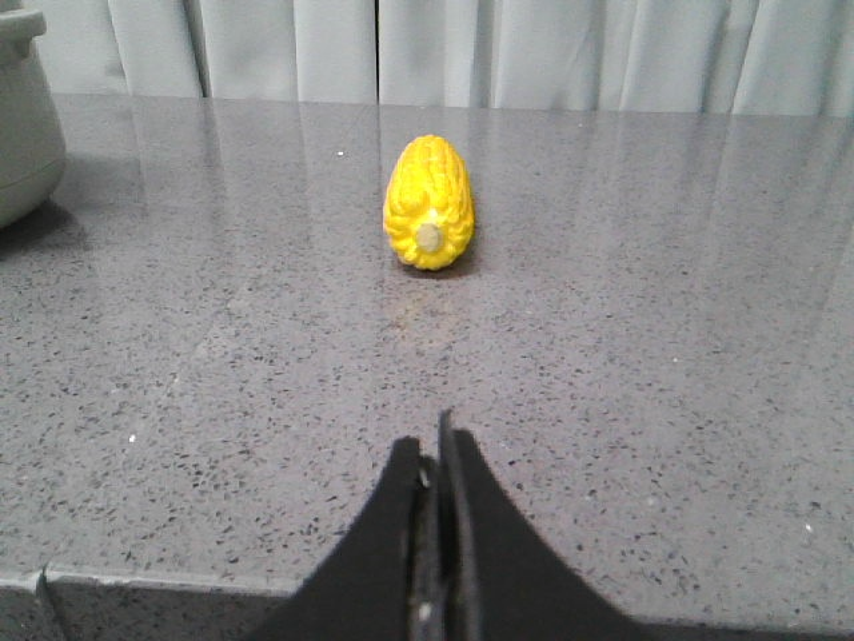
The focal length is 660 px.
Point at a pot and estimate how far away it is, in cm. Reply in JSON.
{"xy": [23, 119], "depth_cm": 36.4}
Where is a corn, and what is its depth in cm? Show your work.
Location: (429, 203)
Opposite edges: (384, 202), (474, 202)
Apparent size = 474 - 384 = 90 px
Actual size ~ 4.9 cm
Depth = focal length * actual size / apparent size = 660 * 4.9 / 90 = 35.9 cm
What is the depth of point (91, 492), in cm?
21.3
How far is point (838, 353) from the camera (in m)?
0.293
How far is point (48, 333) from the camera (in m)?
0.298
